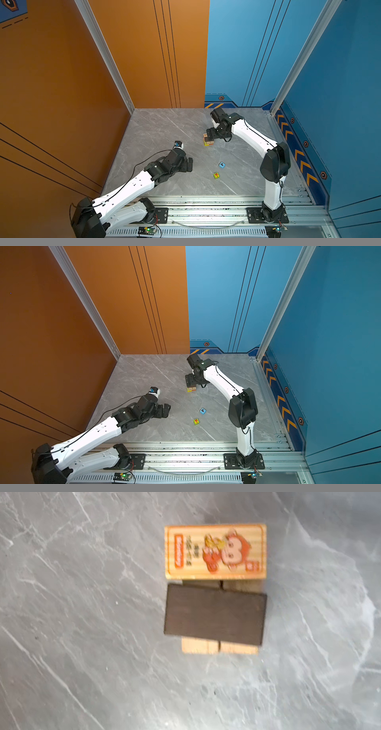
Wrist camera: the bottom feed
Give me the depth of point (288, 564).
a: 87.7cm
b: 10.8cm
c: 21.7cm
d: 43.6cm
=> c
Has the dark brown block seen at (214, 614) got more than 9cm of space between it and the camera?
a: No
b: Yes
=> b
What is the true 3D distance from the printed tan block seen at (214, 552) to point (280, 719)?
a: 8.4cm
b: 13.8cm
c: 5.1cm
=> b
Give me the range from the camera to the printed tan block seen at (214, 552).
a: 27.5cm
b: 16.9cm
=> b
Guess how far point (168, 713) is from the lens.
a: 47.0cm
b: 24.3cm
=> b
